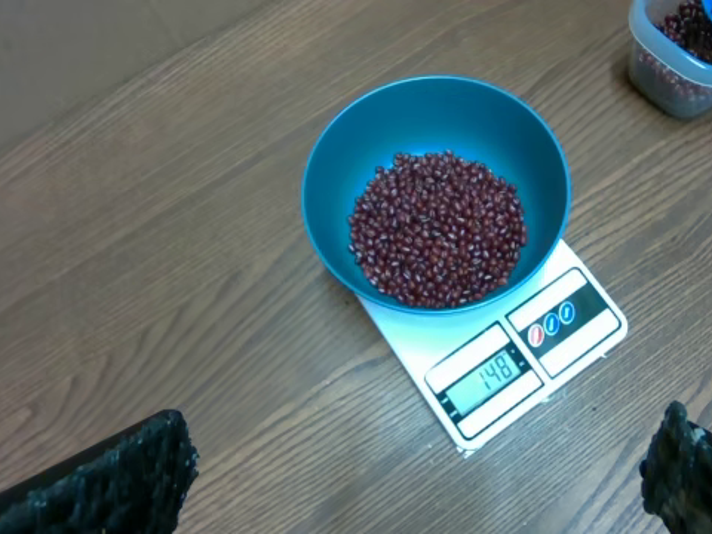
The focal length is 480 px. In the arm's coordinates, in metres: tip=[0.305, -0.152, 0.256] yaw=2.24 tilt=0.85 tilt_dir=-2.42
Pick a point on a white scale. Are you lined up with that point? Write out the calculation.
White scale: at (490, 356)
Going straight down, the gripper lands at: (443, 459)
Offset right in the picture ≈ 0.033 m
Offset up in the picture ≈ 0.069 m
Picture right, in the arm's axes = (cos(yaw), sin(yaw)) = (cos(2.24), sin(2.24)) = (-0.620, 0.784)
Picture up, in the arm's axes = (-sin(yaw), cos(yaw)) = (-0.784, -0.620)
Move = offset right · picture right + offset up · picture up = 0.033 · (-0.620, 0.784) + 0.069 · (-0.784, -0.620) = (-0.075, -0.017) m
New position = tip + move = (0.305, -0.152) + (-0.075, -0.017) = (0.230, -0.169) m
Distance to move = √((-0.075)² + (-0.017)²) = 0.077 m
Lined up (within 0.02 m)? 0.077 ≥ 0.02, so no
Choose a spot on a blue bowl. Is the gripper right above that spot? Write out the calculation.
Blue bowl: at (430, 113)
Going straight down, the gripper lands at: (443, 459)
Offset right in the picture ≈ -0.008 m
Offset up in the picture ≈ 0.233 m
Picture right, in the arm's axes = (cos(yaw), sin(yaw)) = (cos(2.24), sin(2.24)) = (-0.620, 0.784)
Picture up, in the arm's axes = (-sin(yaw), cos(yaw)) = (-0.784, -0.620)
Move = offset right · picture right + offset up · picture up = -0.008 · (-0.620, 0.784) + 0.233 · (-0.784, -0.620) = (-0.178, -0.151) m
New position = tip + move = (0.305, -0.152) + (-0.178, -0.151) = (0.127, -0.303) m
Distance to move = √((-0.178)² + (-0.151)²) = 0.233 m
Lined up (within 0.02 m)? 0.233 ≥ 0.02, so no
